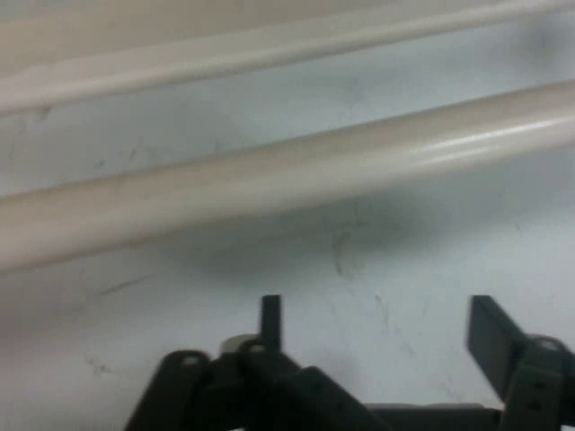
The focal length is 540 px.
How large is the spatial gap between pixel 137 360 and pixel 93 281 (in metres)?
0.045

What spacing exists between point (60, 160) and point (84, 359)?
0.103 m

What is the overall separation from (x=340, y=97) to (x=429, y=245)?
0.093m

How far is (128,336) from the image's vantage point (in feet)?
0.867

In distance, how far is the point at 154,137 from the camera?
0.290m

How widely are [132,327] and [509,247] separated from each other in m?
0.192

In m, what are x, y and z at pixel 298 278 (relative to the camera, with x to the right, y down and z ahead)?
(0.005, 0.032, 0.272)

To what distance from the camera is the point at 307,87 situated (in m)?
0.298

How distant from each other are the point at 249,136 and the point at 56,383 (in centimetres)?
15.5

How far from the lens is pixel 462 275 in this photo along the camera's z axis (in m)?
0.273

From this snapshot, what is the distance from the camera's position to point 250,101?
296mm

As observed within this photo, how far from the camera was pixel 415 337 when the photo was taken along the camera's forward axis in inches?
10.51

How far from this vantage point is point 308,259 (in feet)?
0.898

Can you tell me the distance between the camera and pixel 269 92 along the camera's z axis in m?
0.297

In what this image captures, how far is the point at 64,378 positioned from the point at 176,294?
0.211 ft

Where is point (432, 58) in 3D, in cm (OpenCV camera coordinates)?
(8.0, -8.7, 30.3)

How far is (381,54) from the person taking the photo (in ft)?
0.994

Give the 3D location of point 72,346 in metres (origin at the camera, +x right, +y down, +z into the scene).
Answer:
(-0.103, 0.063, 0.263)
